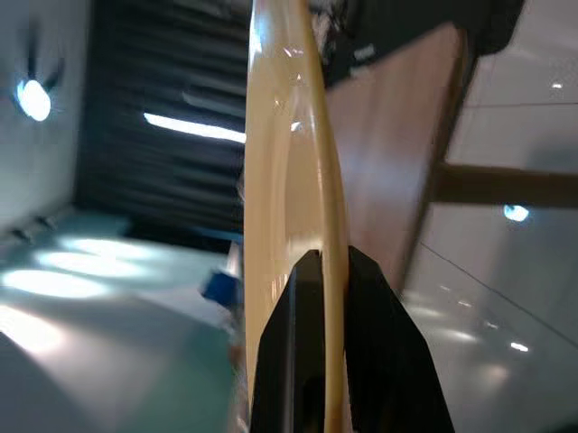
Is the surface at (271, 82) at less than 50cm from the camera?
Yep
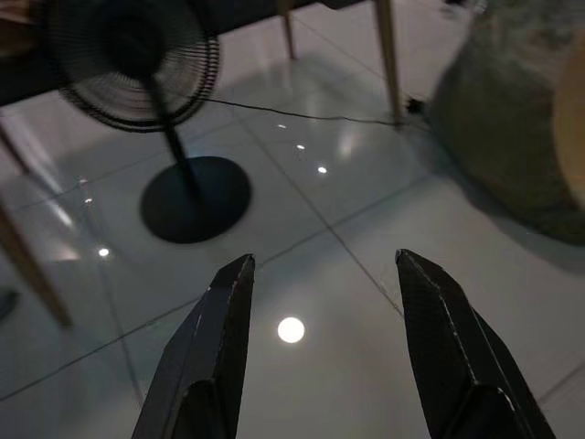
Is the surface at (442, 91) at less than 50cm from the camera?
Nope
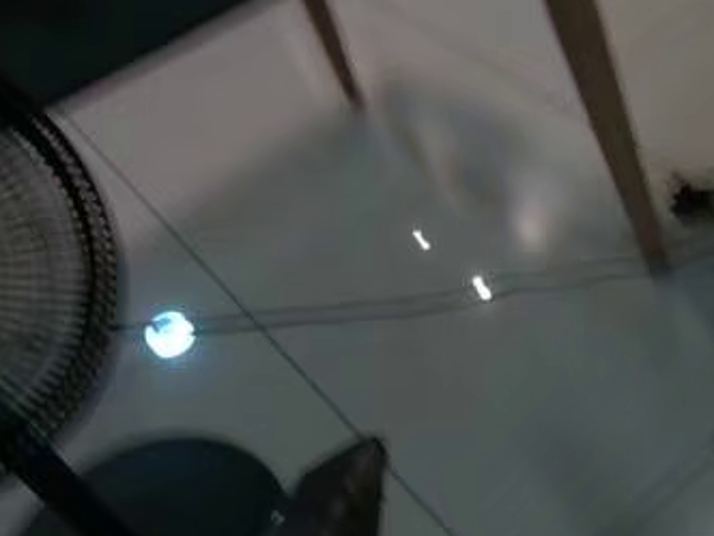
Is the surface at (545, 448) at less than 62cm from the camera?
Nope
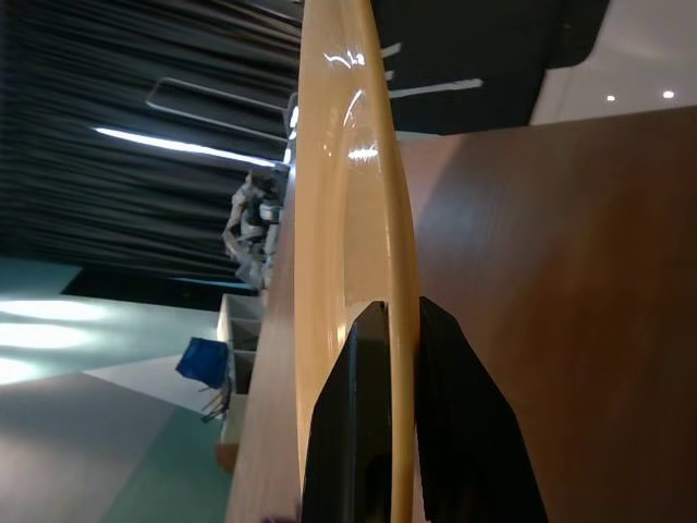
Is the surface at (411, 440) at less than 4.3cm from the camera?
Nope
